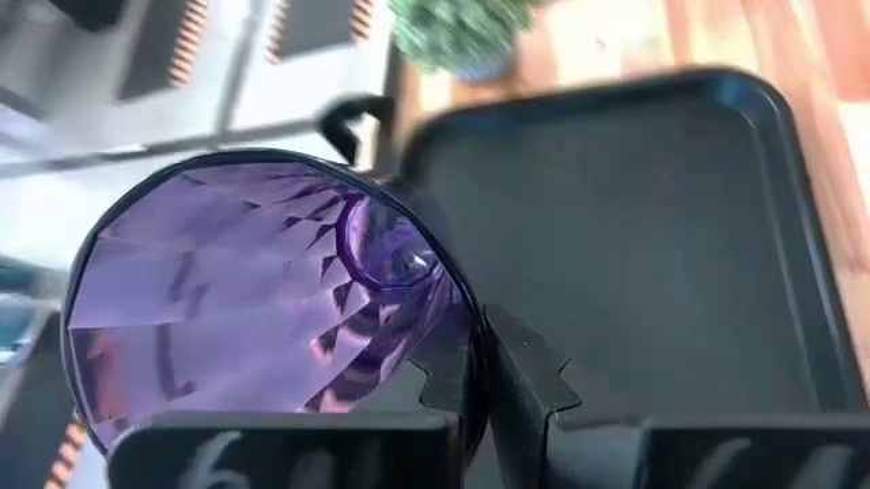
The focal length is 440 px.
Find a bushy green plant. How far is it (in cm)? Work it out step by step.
Position in the image: (451, 33)
Edges: (394, 35), (514, 35)
Size in pixels = 514 - 394 = 120 px
Physical size ≈ 11.6 cm
Distance from the camera = focal length * physical size / size in pixels = 440 * 11.6 / 120 = 42.5 cm
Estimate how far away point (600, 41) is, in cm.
46.6
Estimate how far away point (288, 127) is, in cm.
179.4
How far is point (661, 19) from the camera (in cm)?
45.0
